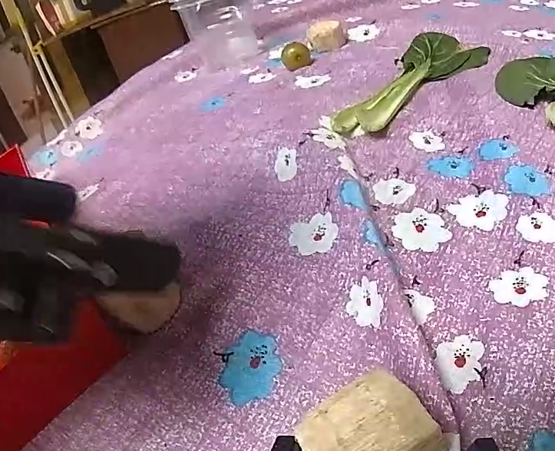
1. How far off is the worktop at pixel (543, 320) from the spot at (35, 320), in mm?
Straight line: 148 millimeters.
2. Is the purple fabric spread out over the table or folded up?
Spread out
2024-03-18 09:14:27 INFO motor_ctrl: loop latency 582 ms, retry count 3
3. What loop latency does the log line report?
The log line reports a loop latency of 582 ms.
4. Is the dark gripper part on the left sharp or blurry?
Blurry
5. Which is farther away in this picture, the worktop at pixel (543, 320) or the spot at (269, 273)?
The farther one is the spot at (269, 273).
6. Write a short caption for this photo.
Leafy greens and a few other small items rest on a purple floral tablecloth, with a dark gripper at the left.
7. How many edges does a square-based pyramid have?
A square-based pyramid has eight edges.
